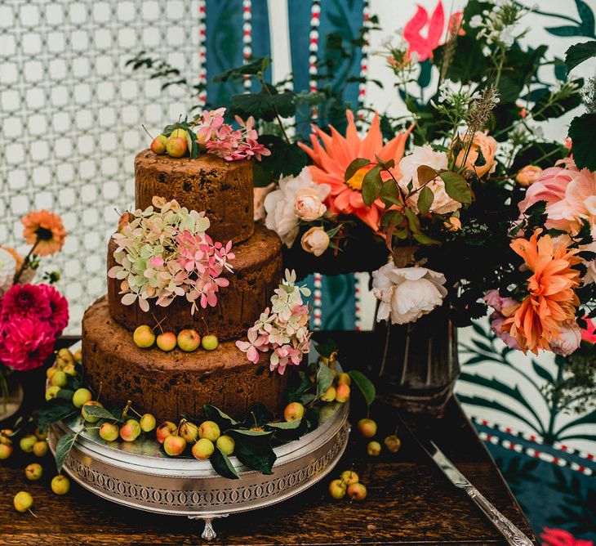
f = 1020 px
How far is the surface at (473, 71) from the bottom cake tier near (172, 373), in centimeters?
63.4 cm
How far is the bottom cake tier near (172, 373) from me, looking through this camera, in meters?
1.223 m
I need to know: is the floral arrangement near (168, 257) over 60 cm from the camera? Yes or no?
yes
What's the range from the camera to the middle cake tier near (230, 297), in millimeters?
1250 mm
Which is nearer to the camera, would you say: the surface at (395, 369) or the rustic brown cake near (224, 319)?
the rustic brown cake near (224, 319)
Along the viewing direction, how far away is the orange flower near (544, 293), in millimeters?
1171 mm
